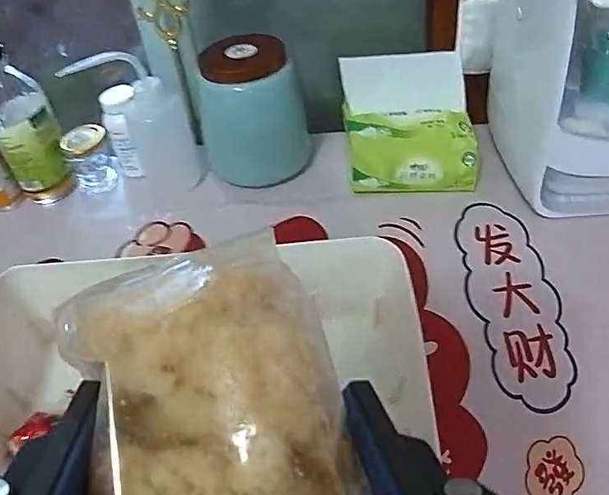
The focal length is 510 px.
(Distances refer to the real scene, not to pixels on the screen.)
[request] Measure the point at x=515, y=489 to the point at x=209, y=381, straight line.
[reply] ~301 mm.
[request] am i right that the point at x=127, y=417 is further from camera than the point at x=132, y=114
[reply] Nope.
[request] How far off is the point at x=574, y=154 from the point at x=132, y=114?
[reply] ~415 mm.
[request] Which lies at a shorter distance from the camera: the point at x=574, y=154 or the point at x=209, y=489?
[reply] The point at x=209, y=489.
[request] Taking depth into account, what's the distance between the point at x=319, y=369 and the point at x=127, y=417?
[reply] ~40 mm.
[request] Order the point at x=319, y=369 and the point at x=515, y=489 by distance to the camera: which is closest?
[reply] The point at x=319, y=369.
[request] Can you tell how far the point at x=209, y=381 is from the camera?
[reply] ~93 mm.
